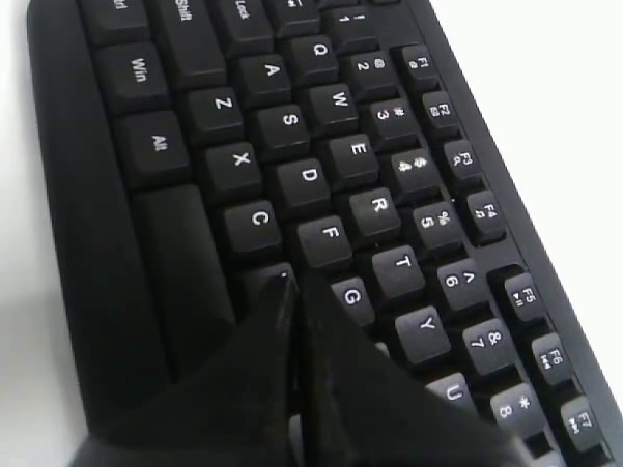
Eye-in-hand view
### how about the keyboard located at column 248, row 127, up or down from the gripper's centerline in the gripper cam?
Up

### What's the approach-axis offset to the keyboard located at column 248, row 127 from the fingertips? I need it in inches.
2.2 inches

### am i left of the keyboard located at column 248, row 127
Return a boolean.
False

